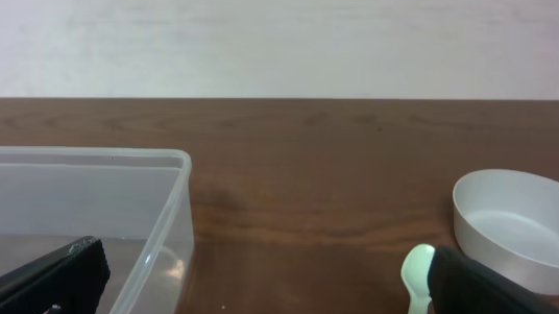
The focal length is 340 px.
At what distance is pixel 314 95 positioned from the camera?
22.82 inches

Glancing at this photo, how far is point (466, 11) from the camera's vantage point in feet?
1.652

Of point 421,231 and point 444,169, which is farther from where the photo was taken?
point 444,169

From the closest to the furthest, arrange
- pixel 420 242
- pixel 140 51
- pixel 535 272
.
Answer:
1. pixel 535 272
2. pixel 420 242
3. pixel 140 51

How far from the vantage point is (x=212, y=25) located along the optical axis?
522 millimetres

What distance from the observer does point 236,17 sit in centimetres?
51.2

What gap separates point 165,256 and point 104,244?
124mm

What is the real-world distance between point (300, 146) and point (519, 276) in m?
0.277

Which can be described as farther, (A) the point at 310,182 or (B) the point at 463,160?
(B) the point at 463,160

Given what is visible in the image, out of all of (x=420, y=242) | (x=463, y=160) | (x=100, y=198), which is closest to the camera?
(x=100, y=198)

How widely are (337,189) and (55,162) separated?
0.285 m

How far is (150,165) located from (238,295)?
0.129m

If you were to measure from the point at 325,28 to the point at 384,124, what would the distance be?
6.77 inches

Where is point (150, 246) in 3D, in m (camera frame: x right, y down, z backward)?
(-0.076, 0.052, -0.196)

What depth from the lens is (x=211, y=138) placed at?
1.619 feet

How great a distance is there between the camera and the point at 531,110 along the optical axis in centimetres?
55.1

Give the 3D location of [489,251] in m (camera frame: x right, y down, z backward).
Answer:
(0.165, 0.074, -0.275)

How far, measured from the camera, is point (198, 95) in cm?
59.1

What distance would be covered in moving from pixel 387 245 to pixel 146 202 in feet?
0.738

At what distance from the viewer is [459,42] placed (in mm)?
527

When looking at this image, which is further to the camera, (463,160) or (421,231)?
(463,160)

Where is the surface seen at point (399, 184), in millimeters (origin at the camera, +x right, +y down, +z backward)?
(139, 31, -400)

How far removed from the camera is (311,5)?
49.8 centimetres
